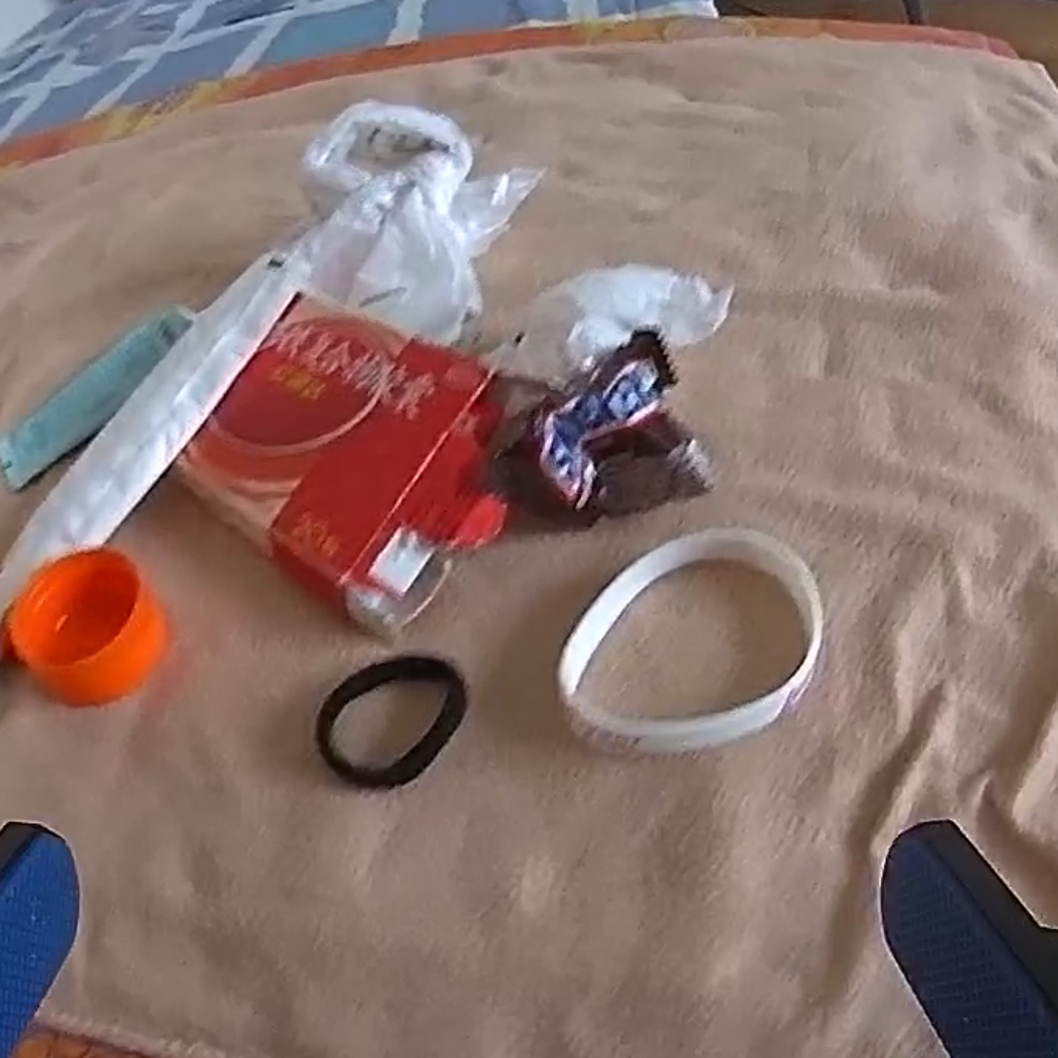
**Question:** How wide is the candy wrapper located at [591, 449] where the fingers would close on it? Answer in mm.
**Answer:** 55

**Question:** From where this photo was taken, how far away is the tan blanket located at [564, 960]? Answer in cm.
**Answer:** 20.9

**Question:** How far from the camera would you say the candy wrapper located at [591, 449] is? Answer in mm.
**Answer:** 272

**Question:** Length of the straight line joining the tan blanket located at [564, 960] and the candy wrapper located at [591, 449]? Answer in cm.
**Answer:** 14.0

